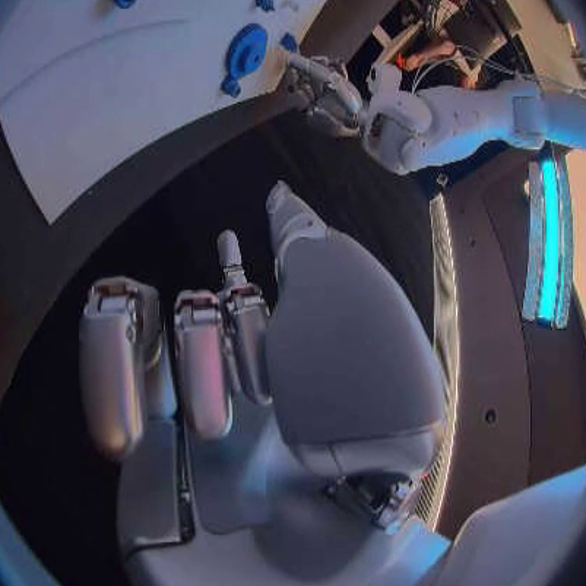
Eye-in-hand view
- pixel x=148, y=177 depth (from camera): 0.205 m
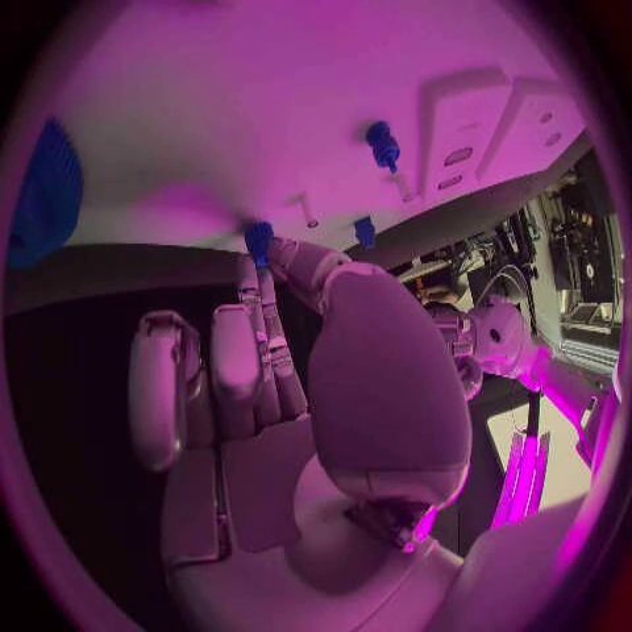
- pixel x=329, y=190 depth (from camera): 0.113 m
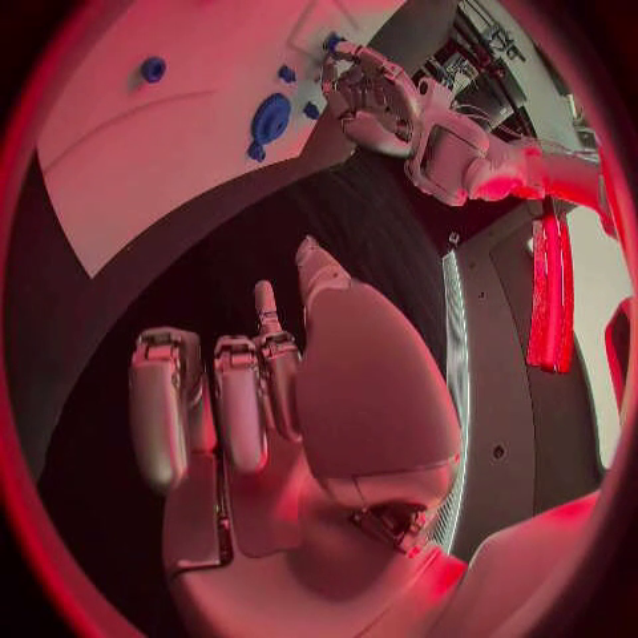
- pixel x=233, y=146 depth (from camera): 0.174 m
